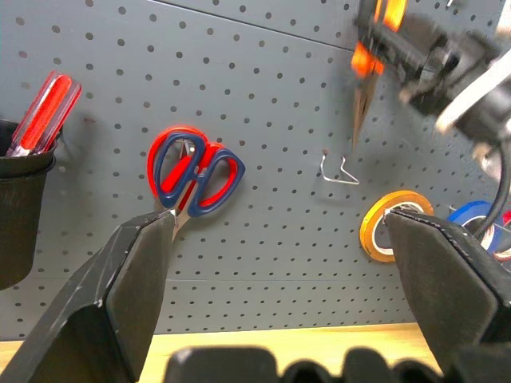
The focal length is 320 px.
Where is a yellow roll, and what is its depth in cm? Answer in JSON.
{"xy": [403, 197], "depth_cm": 40.6}
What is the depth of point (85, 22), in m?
0.259
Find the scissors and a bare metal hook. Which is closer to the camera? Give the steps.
Scissors: pixel (180, 191), depth ≈ 31.6 cm
Bare metal hook: pixel (355, 181), depth ≈ 39.0 cm
Depths: 31.6 < 39.0
Answer: scissors
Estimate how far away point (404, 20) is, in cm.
24.0
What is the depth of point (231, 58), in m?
0.297
